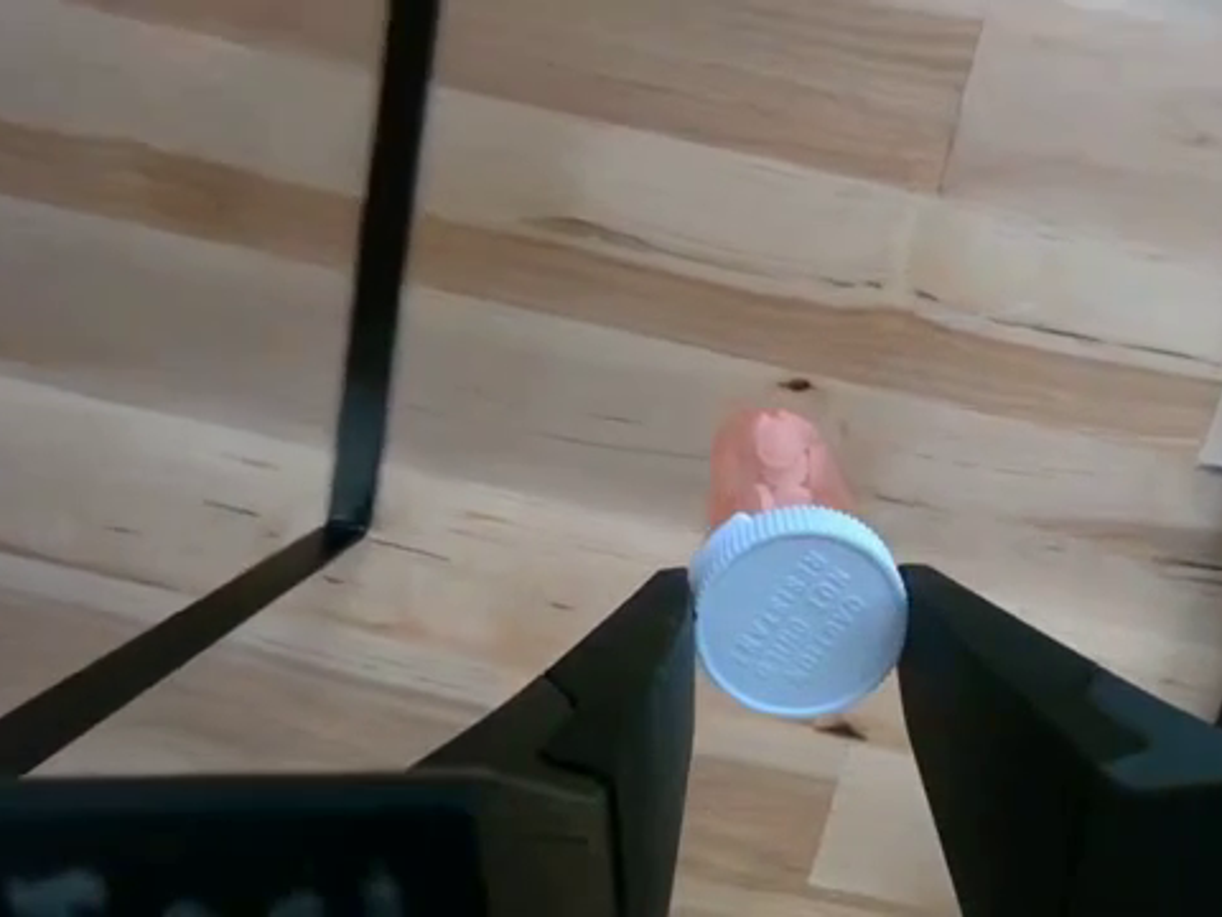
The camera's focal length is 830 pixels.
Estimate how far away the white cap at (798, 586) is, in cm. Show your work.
Physical span: about 2.6 cm
Edge pixels: (798, 508), (798, 717)
Span in the image = 717 - 508 = 209 px
Depth = focal length * physical span / span in the image = 830 * 2.6 / 209 = 10.3 cm
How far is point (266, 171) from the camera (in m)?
0.186
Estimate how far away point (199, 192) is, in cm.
18.8
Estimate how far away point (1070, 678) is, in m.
0.073
